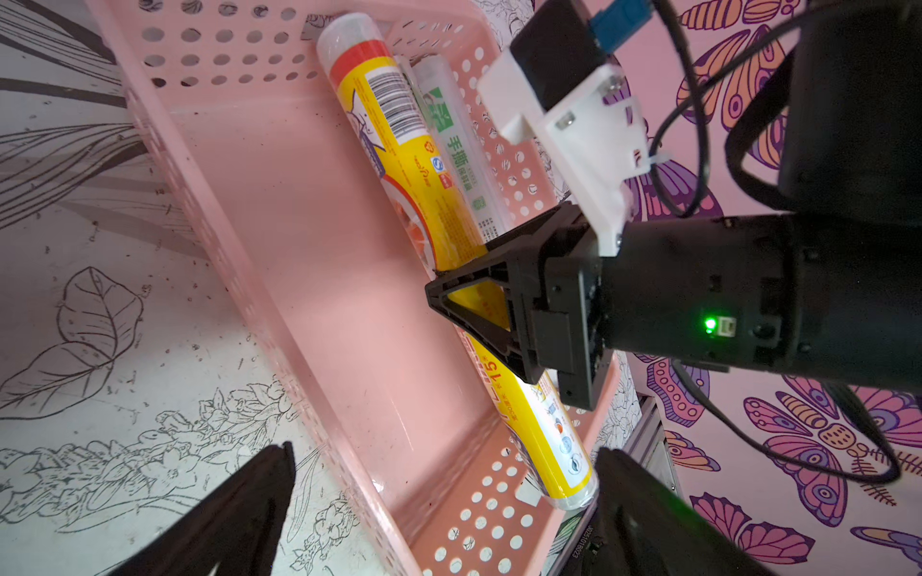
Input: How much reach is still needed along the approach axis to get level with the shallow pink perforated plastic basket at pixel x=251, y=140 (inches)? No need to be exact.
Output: 6 inches
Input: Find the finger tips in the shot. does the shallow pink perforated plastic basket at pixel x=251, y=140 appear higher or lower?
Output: higher
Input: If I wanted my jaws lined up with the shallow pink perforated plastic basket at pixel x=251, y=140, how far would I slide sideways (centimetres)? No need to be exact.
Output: left: 12 centimetres
